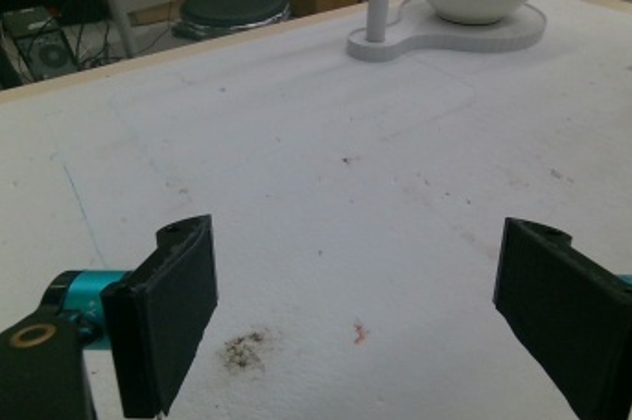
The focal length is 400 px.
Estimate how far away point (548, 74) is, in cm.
40.2
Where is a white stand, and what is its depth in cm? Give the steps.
Position in the image: (424, 32)
Opposite edges: (356, 30), (542, 30)
Span in the image = 542 - 356 = 186 px
True span: about 20.8 cm
Distance from the camera = focal length * true span / span in the image = 400 * 20.8 / 186 = 44.7 cm
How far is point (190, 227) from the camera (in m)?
0.09
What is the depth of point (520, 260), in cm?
9.3
